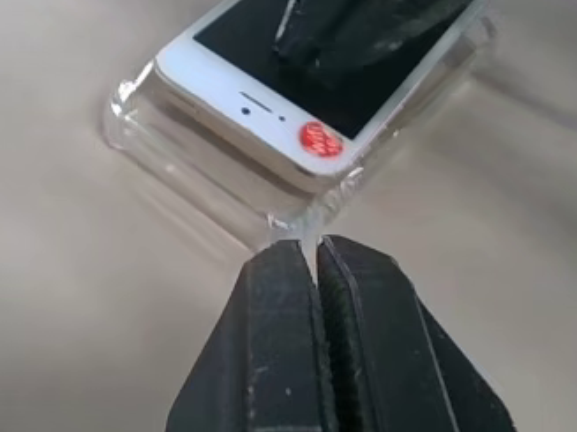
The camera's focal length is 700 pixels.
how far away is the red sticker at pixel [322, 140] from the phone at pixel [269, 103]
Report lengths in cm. 1.6
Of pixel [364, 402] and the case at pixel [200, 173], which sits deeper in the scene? case at pixel [200, 173]
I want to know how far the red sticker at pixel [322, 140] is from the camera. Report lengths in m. 0.165
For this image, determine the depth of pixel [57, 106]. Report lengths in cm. 16.4
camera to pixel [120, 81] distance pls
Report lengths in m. 0.174
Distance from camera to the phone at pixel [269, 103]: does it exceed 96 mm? Yep.
